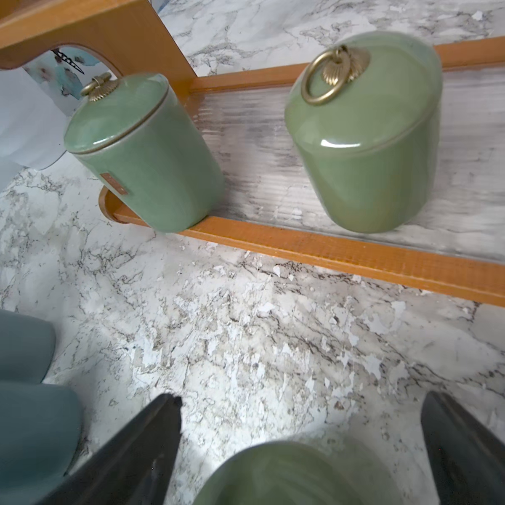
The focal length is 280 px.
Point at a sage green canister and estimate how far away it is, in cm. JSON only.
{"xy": [363, 102], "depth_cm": 11.8}
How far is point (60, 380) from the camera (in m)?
0.25
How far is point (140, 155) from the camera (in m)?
0.18
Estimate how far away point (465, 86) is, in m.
0.22
